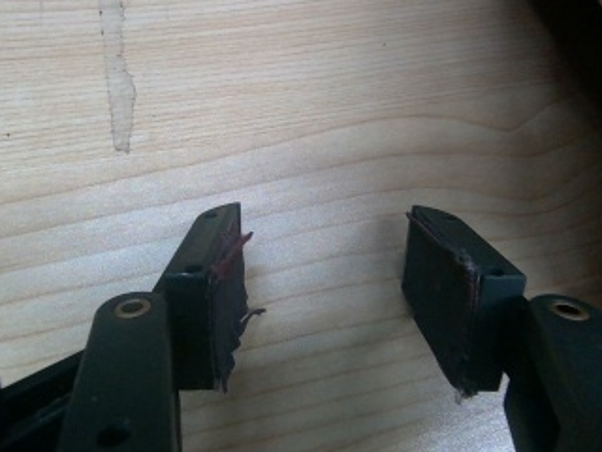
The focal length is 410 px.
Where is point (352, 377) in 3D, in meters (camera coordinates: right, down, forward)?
(0.013, 0.039, 0.106)

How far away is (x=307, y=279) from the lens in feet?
0.369

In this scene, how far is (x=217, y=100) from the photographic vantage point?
13.2 cm

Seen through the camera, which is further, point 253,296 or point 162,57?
point 162,57

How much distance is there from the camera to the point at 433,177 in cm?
12.5

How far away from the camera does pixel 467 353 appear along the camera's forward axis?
7.5 centimetres

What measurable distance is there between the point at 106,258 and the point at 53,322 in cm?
2.1

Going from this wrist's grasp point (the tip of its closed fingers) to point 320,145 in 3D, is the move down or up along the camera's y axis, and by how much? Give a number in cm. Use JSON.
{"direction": "up", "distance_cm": 3.2}

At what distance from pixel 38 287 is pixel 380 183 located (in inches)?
3.97

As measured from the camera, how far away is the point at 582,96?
5.58 inches

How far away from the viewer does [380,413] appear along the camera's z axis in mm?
103

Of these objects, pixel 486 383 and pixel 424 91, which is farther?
pixel 424 91

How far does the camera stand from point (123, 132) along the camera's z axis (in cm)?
12.6

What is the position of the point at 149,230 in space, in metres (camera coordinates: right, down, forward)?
(-0.043, 0.001, 0.115)

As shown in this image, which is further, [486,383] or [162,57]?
[162,57]

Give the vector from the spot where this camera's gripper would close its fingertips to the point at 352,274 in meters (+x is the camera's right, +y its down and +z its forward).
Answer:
(0.008, 0.006, 0.000)

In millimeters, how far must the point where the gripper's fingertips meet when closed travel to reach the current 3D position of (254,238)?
20

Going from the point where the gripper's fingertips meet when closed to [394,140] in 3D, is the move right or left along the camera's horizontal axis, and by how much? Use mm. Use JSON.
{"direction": "right", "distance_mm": 23}

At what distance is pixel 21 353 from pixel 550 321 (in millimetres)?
119

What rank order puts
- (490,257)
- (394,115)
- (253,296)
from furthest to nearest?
(394,115)
(253,296)
(490,257)

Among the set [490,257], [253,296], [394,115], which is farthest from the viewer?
[394,115]

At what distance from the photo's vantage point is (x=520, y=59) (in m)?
0.146

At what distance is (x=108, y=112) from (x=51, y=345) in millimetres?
72

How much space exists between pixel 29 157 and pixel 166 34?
2.43 inches

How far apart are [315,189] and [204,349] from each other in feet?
0.206

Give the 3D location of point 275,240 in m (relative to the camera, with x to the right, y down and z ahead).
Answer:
(-0.007, 0.004, 0.116)

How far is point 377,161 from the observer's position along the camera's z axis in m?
0.127
